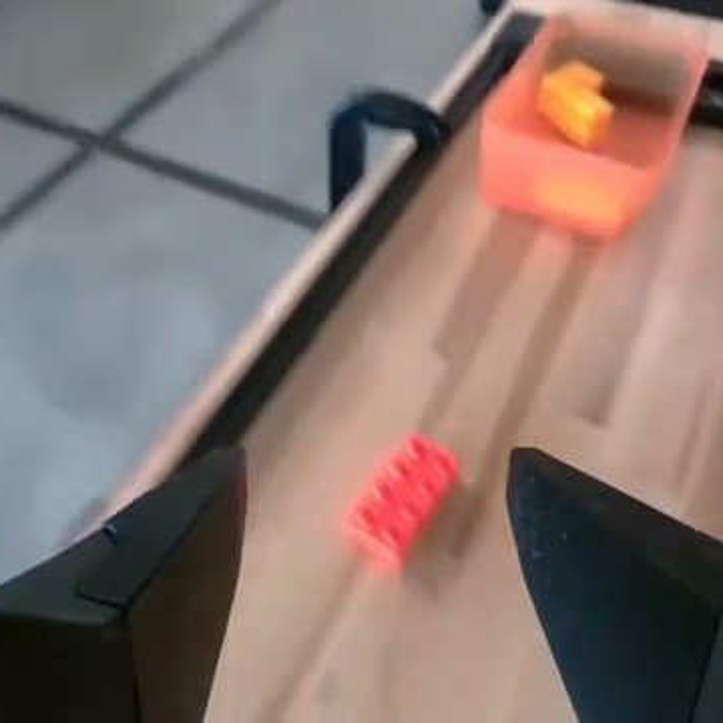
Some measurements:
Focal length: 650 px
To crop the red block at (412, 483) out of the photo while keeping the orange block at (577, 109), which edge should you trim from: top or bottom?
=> bottom
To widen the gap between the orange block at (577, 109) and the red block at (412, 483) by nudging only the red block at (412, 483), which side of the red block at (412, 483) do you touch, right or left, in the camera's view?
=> right
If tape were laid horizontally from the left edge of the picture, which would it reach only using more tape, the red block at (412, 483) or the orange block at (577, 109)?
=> the orange block
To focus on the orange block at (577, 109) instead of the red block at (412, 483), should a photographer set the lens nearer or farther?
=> farther
